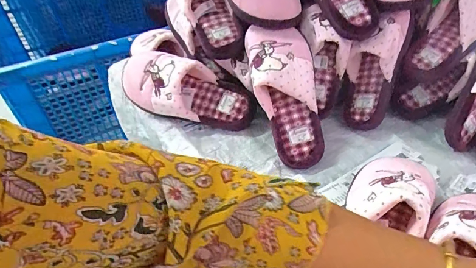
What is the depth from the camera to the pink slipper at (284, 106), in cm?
54.2
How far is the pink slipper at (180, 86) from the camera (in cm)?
58.0
